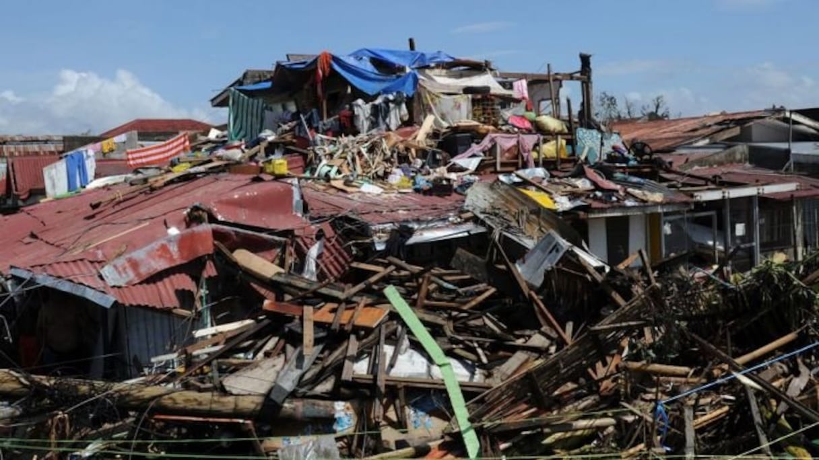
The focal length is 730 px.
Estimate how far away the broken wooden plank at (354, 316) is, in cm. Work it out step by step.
Edges: (362, 301), (347, 331)
Actual size ≈ 39.1 cm
Size in pixels = √((362 − 347)² + (331 − 301)²) = 34 px
Depth = focal length × actual size ÷ size in pixels = 730 × 39.1 ÷ 34 = 839.5 cm
